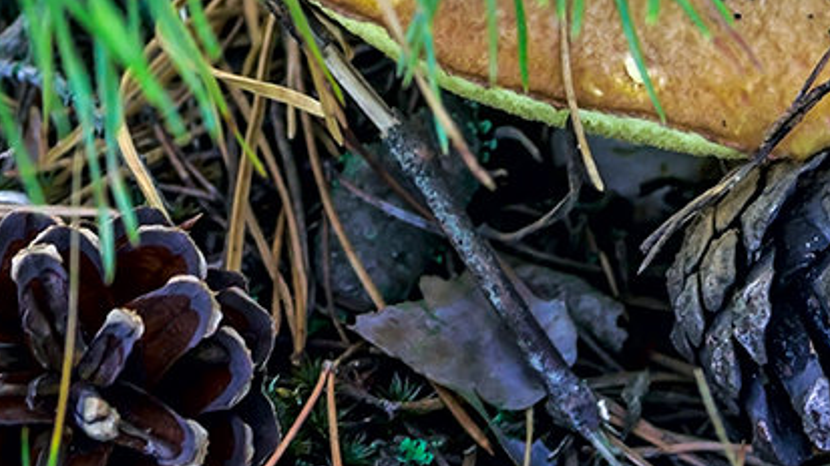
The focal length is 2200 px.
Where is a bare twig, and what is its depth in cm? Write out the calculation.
Position in the image: (475, 256)
Opposite edges: (324, 43), (613, 458)
Size in the image = sqrt((613 - 324)^2 + (458 - 43)^2) = 506 px
True size ≈ 5.4 cm
Depth = focal length * true size / size in the image = 2200 * 5.4 / 506 = 23.5 cm
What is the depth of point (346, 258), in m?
0.25
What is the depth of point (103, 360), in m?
0.22
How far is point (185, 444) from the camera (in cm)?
21.6
